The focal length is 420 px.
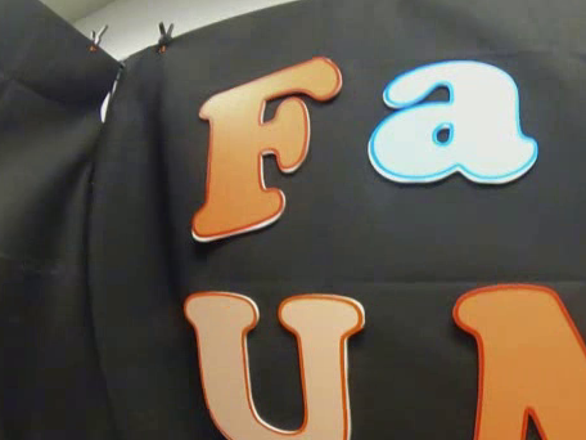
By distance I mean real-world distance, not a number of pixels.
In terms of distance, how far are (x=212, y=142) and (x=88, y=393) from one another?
1.845 feet

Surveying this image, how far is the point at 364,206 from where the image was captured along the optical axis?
553 millimetres

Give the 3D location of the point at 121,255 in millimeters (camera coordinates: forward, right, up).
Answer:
(747, -336, -63)

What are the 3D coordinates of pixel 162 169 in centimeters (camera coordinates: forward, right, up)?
(77.8, -26.0, 11.7)

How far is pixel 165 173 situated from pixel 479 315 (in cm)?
62.3

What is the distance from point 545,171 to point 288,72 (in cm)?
46.7

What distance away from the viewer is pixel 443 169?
51.6 centimetres

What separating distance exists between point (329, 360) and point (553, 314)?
11.66 inches

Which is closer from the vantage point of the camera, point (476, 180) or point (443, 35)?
point (476, 180)

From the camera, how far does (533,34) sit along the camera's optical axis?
1.702 feet

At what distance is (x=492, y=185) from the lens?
1.574 feet

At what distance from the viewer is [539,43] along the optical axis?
0.510m

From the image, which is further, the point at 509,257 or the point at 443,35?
the point at 443,35

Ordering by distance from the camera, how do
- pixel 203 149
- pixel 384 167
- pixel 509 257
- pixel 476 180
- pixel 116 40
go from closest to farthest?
pixel 509 257
pixel 476 180
pixel 384 167
pixel 203 149
pixel 116 40

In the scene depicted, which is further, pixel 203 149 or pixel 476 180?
pixel 203 149

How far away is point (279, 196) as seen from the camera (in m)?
0.621

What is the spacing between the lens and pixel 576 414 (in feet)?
1.126

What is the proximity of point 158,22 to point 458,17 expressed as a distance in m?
0.733

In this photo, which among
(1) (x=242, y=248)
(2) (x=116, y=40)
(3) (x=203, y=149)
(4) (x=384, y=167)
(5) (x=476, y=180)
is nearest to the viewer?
(5) (x=476, y=180)

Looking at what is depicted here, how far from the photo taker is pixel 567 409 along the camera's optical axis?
0.350 metres

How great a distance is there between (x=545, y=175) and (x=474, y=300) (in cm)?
20.9

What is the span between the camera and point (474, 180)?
0.493 m

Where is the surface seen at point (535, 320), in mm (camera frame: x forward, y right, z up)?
(401, 277, -130)
